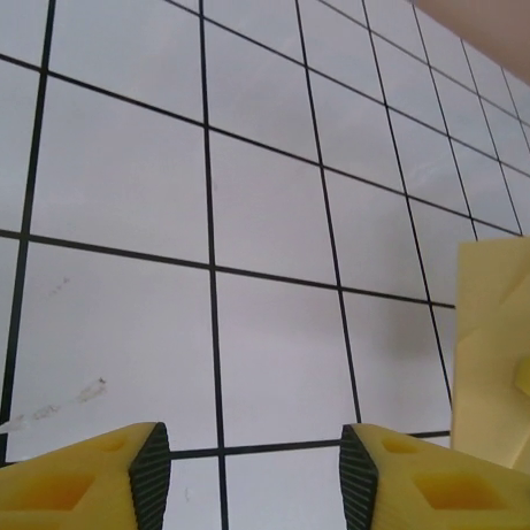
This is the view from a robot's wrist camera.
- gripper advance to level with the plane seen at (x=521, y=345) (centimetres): 12
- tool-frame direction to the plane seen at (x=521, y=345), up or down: down
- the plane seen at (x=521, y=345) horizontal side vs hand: right
